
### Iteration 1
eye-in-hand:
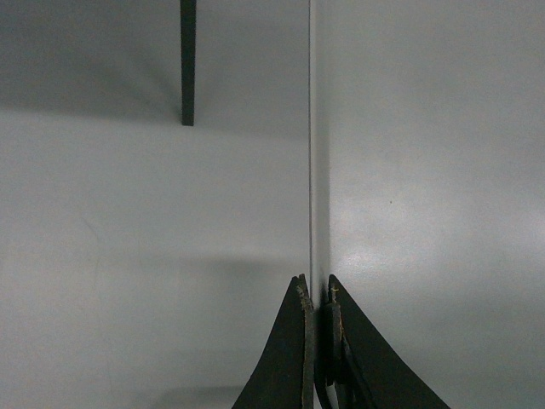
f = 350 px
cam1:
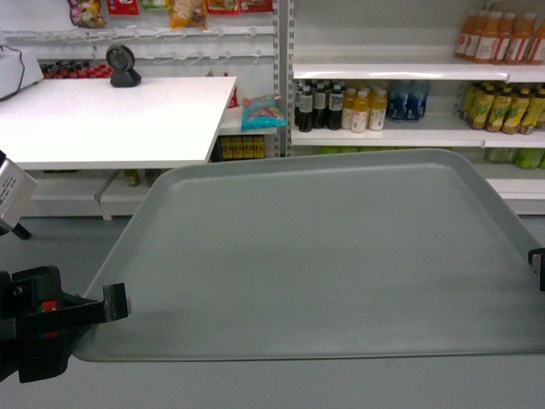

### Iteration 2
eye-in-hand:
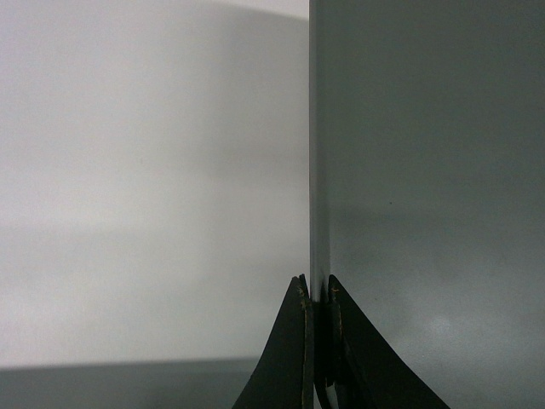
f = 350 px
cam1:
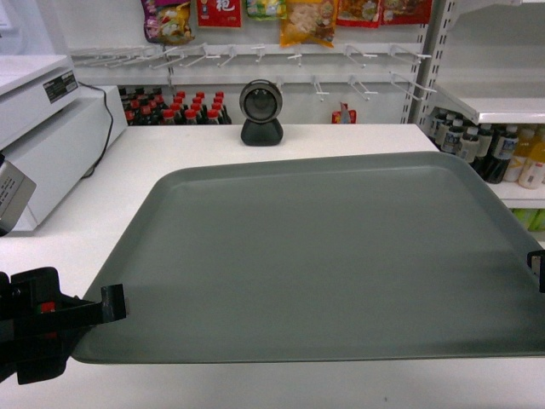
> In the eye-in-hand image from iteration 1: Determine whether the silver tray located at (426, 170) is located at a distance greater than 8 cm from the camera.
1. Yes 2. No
1.
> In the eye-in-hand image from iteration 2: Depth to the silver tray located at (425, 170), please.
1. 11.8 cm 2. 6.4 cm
1.
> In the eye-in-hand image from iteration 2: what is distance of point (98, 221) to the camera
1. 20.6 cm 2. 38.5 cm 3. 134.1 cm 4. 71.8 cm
1.
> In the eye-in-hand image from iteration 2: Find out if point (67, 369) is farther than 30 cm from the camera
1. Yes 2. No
2.
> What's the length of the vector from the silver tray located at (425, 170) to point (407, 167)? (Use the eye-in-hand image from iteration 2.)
0.6 cm
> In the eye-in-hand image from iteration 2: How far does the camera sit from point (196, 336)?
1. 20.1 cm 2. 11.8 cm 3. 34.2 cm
1.
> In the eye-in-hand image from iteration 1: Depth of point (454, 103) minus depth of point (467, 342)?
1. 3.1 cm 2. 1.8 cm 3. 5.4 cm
3.
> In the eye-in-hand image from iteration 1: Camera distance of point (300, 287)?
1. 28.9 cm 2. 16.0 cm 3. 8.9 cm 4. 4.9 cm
3.
